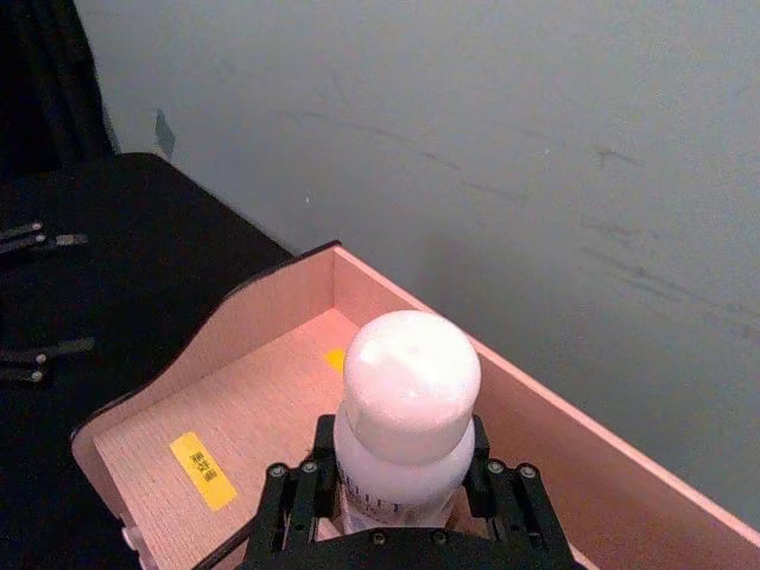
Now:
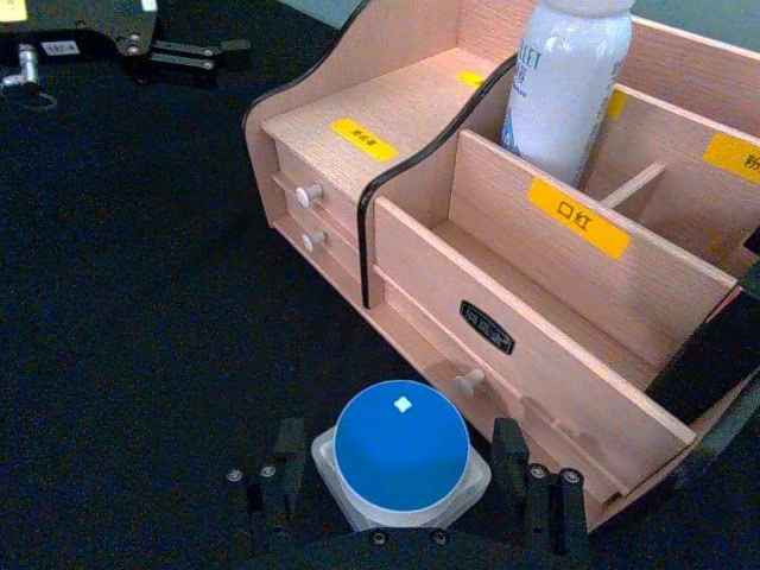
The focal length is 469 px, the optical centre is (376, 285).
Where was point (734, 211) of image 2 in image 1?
out of view
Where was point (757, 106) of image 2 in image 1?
[600, 471]
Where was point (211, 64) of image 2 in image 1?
[42, 373]
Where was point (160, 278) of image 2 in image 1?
out of view
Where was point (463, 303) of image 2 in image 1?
out of view
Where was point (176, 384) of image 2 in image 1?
out of view
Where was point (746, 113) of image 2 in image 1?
[593, 473]
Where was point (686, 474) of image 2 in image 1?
out of view
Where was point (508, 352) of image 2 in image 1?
out of view
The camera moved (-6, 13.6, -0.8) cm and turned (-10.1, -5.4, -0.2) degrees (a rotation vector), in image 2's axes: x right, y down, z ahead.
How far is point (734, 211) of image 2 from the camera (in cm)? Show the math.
In image 1: out of view, so can't triangulate
Depth by eye ≈ 20.9 cm
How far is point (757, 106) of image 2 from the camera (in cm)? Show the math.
In image 1: (600, 471)
Lens distortion: small
Corrected for the turn = (600, 471) rotated by (10.1, 5.4, 0.2) degrees = (643, 388)
Disparity in y = 388 − 106 = 282 px
Pixels from centre = 388 − 285 = 103 px
Depth = (focal length × move down − pixels from centre × move ahead) ÷ disparity = (469 × 13.6 − 103 × (-0.8)) ÷ 282 = (6378.4 − (-82.4)) ÷ 282 = 6460.8 ÷ 282 = 22.9 cm
